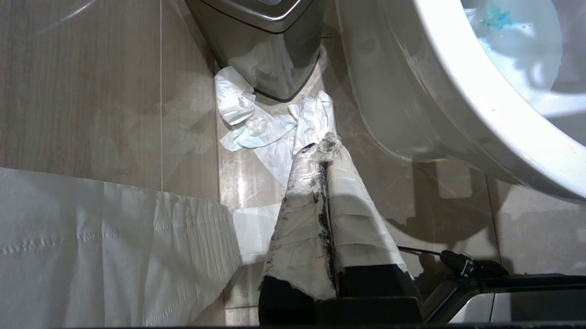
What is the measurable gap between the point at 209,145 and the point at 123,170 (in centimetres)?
32.5

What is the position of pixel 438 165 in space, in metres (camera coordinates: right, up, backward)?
(0.324, 0.006, -0.672)

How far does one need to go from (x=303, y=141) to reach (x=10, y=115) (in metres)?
0.51

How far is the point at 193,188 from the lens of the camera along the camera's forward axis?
543 mm

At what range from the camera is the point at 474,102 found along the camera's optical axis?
0.25 m

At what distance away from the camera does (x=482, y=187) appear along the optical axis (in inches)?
25.96

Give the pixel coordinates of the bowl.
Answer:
(457,91)

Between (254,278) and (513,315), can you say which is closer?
(513,315)

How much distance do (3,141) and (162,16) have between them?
13.07 inches

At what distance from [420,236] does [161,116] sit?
0.56m

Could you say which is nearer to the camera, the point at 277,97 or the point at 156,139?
the point at 156,139

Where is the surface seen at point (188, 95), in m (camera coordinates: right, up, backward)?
(-0.194, 0.133, -0.541)

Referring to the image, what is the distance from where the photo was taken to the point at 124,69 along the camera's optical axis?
34.7 centimetres

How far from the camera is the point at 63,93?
254mm

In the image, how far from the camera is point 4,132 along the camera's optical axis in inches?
7.93

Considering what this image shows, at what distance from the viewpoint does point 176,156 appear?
0.48 m

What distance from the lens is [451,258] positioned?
52.6 centimetres

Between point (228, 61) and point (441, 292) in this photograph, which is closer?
point (441, 292)
